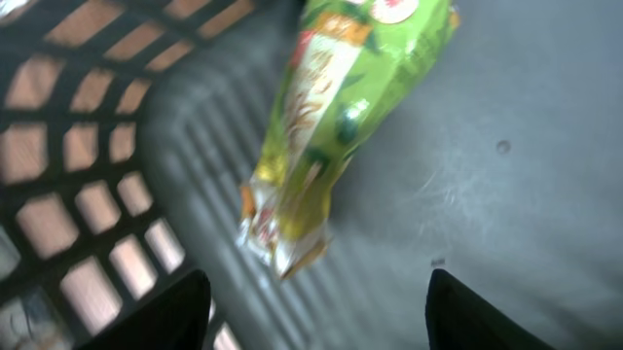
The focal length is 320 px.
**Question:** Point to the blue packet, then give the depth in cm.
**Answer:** This image doesn't seem to have a blue packet in it.

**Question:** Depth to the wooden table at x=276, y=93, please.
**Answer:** I don't see any wooden table in this image.

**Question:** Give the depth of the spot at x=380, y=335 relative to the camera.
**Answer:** 18.6 cm

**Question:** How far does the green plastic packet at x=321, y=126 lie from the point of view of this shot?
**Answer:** 11.0 cm

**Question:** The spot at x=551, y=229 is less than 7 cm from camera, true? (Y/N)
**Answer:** N

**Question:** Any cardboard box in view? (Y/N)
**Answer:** N

